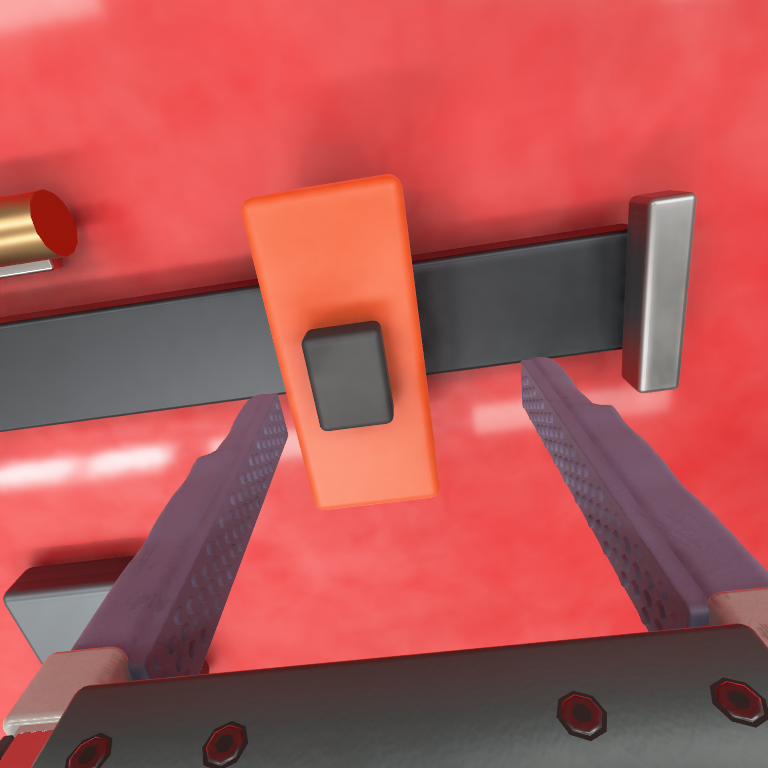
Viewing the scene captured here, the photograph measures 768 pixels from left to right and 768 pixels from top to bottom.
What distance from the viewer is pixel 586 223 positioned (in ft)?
0.82

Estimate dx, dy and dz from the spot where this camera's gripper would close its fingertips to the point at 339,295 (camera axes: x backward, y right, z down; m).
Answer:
(-0.022, -0.023, -0.039)

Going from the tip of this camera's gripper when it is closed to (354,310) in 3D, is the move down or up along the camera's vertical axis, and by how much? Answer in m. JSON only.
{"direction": "up", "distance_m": 0.034}

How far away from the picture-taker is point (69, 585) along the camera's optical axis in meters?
0.32

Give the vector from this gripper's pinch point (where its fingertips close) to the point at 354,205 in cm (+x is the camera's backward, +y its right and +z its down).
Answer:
(-0.9, -1.6, -6.9)

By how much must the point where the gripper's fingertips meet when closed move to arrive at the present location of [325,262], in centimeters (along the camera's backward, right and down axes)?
(-1.7, -2.7, -5.0)

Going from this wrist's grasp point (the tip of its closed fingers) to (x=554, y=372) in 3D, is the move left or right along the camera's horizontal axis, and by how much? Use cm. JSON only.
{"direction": "right", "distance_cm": 4.5}

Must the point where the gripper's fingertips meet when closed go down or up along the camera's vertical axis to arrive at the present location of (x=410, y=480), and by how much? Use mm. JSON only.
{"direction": "down", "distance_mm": 38}

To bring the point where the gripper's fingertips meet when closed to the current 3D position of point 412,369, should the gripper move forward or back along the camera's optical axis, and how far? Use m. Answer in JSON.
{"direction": "forward", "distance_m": 0.034}

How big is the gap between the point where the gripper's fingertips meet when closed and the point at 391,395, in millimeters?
32

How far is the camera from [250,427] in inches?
5.73

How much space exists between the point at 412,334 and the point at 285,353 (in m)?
0.05

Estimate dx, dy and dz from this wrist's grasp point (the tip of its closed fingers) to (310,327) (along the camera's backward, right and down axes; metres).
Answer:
(-0.028, -0.034, -0.027)

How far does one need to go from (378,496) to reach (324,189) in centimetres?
13.2

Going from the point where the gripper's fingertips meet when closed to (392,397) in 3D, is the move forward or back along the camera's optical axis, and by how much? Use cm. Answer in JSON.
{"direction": "forward", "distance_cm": 3.9}

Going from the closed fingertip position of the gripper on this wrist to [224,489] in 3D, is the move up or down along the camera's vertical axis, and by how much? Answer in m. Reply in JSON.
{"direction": "down", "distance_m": 0.020}

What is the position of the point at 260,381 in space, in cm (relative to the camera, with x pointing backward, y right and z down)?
(-26.2, -6.5, -0.1)

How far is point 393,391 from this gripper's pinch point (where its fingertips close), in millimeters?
38

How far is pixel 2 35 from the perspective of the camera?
0.22 meters

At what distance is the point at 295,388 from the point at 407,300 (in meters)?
0.06
